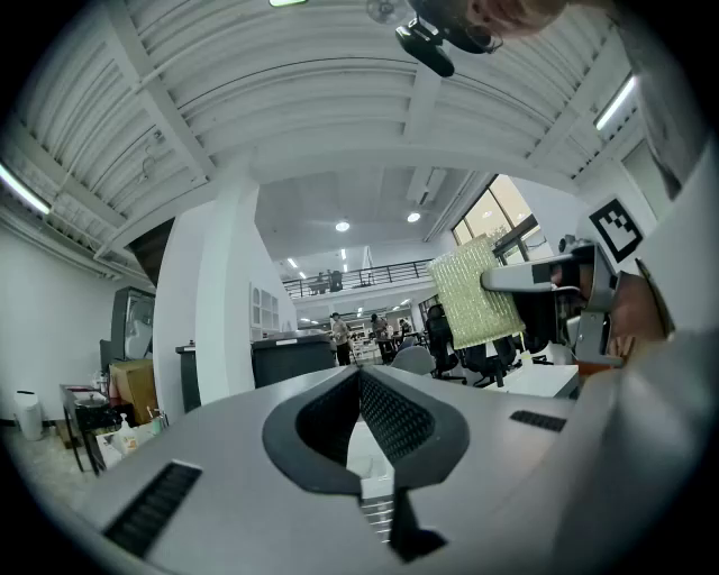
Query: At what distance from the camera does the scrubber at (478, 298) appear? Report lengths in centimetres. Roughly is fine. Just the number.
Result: 19
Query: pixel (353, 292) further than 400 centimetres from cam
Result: yes
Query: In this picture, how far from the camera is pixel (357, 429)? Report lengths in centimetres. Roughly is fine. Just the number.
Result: 72
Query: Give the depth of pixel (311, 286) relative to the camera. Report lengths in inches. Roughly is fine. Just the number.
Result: 262
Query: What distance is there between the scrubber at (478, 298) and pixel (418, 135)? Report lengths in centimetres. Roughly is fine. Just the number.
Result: 184
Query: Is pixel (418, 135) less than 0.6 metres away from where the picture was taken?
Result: no
